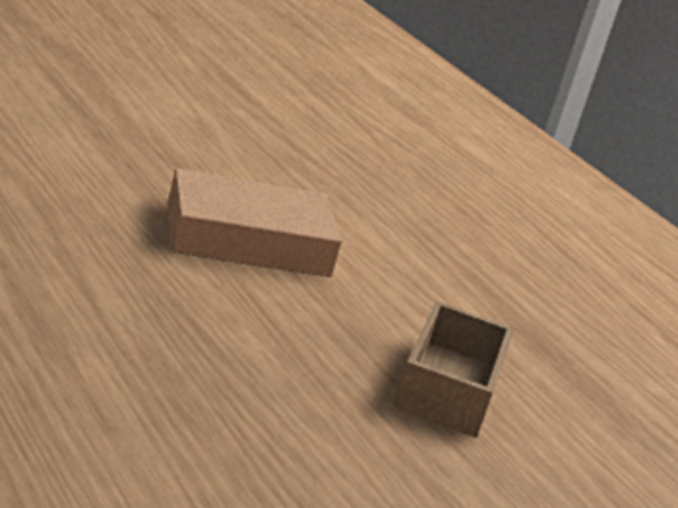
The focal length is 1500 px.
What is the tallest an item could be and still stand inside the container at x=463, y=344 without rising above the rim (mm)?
29 millimeters
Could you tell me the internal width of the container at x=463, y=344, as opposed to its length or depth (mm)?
46 millimeters
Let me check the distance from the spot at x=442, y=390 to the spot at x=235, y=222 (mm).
208 millimeters
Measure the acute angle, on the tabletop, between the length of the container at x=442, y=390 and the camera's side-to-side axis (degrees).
75°
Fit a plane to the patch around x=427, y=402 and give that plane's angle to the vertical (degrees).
0°
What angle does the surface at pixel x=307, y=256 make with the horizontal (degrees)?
90°
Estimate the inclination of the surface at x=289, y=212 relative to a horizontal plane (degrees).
0°
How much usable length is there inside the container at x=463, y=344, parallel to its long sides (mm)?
85 millimeters
